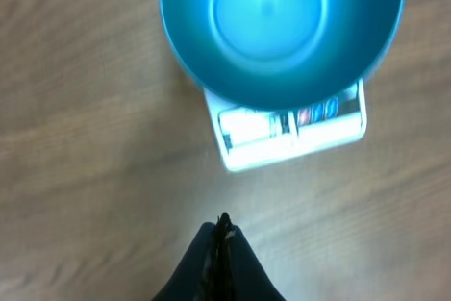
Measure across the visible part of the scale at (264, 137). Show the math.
Physical span ~ 15.7 cm
Edge pixels: (214, 131), (366, 121)
Span in the image = sqrt((366 - 214)**2 + (131 - 121)**2) = 152 px
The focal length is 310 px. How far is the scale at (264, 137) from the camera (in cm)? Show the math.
Depth = focal length * physical span / span in the image = 310 * 15.7 / 152 = 32.0 cm
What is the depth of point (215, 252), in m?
0.08
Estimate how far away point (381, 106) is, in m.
0.33
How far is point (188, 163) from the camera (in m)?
0.34
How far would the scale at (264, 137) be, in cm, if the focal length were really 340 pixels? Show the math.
Depth = focal length * physical span / span in the image = 340 * 15.7 / 152 = 35.1 cm
